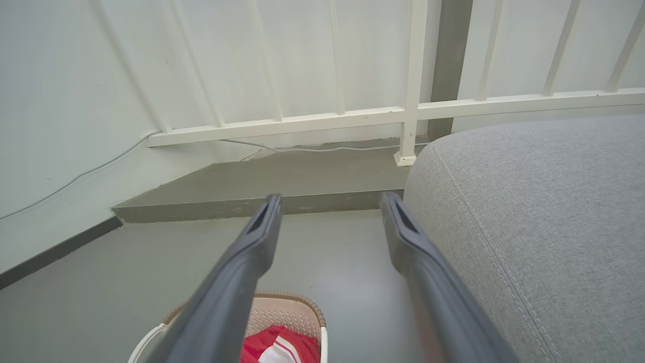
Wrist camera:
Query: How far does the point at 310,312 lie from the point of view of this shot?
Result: 406 millimetres
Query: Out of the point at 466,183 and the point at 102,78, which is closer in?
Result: the point at 466,183
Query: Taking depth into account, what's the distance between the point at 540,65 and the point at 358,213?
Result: 697 millimetres
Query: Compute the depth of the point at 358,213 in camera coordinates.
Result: 758 millimetres
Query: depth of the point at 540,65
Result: 698 millimetres
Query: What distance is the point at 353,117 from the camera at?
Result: 734 millimetres
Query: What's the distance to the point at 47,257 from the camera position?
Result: 747 millimetres
